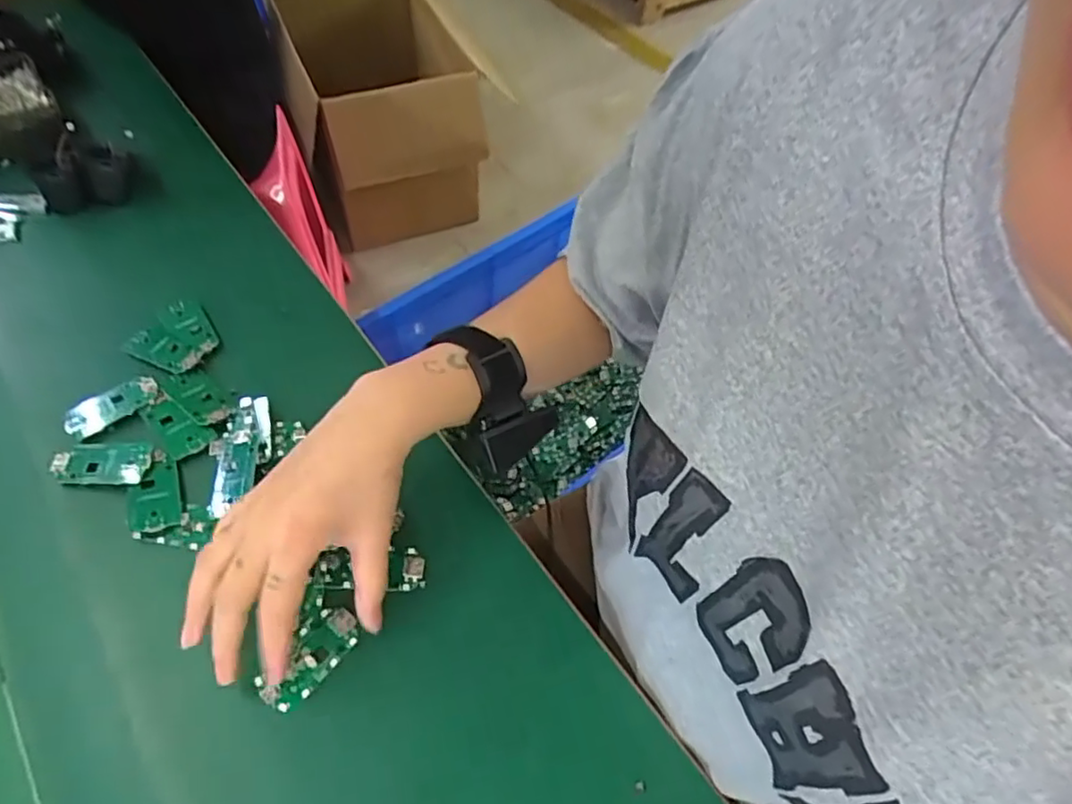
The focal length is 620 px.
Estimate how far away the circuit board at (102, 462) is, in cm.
42.7
